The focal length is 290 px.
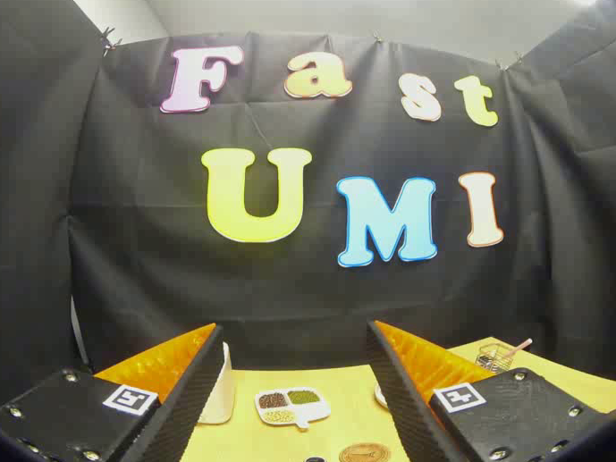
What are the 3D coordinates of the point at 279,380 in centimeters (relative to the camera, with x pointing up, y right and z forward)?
(-45.3, -7.0, 67.7)

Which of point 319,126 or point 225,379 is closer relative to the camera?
point 225,379

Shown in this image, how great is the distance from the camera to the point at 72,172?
705 millimetres

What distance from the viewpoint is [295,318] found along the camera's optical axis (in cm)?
78.2

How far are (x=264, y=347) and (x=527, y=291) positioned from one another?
39.39 inches

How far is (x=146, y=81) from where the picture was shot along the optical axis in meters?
0.76

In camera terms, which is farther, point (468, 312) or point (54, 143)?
point (468, 312)

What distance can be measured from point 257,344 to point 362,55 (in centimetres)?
115.5

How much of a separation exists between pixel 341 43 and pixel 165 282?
3.628 ft

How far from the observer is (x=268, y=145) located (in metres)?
0.80

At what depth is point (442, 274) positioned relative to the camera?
0.85 meters

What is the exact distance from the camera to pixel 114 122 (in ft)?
2.42

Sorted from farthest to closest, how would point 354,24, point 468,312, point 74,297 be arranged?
point 354,24 → point 468,312 → point 74,297

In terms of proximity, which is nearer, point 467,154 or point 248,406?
point 248,406

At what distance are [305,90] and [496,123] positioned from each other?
0.79 meters

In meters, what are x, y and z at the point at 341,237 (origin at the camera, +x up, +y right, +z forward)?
(-0.021, 0.095, 0.812)

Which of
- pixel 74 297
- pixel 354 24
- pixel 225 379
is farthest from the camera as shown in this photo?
pixel 354 24

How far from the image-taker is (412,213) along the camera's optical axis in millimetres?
844

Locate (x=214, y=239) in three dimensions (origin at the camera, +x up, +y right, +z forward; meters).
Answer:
(-0.027, -0.253, 0.763)

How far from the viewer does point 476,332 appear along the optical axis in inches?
34.00

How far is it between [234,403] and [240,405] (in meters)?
0.02

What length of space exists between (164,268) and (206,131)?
46.9cm

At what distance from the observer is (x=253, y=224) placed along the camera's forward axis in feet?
2.55
